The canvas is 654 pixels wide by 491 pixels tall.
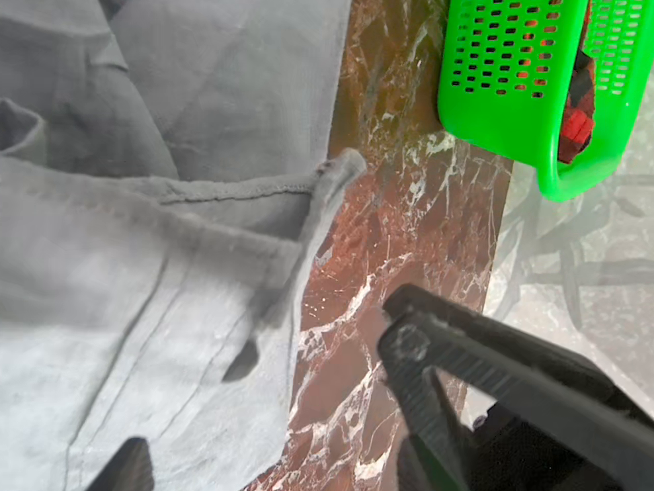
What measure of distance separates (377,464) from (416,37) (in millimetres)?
361

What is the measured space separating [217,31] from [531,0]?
0.689 ft

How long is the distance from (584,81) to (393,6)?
0.725 ft

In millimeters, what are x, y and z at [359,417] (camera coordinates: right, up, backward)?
(24, -136, -399)

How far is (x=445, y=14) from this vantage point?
0.341m

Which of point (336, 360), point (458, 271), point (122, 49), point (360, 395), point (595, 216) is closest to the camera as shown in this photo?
point (122, 49)

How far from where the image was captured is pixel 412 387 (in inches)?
5.42

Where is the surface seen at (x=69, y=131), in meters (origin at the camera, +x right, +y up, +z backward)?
(-0.081, 0.033, -0.129)

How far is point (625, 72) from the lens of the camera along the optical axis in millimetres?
455

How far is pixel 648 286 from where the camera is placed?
1.743 ft

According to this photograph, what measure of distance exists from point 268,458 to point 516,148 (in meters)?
0.247

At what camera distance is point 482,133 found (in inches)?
13.23

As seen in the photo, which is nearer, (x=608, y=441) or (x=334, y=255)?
(x=608, y=441)

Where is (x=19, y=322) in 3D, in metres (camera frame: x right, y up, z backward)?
(-0.079, -0.018, -0.106)

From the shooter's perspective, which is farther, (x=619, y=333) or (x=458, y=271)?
(x=619, y=333)

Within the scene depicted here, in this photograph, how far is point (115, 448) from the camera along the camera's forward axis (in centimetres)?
15.5

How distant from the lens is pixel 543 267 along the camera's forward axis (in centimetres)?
59.3

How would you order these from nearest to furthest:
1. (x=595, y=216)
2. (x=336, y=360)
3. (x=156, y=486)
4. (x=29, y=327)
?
(x=29, y=327) → (x=156, y=486) → (x=336, y=360) → (x=595, y=216)

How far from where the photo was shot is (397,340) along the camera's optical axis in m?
0.138

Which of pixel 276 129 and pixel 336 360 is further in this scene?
pixel 336 360

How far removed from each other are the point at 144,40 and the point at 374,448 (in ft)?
1.283

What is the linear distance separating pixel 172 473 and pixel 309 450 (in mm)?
168

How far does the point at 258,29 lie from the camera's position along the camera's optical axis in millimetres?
197
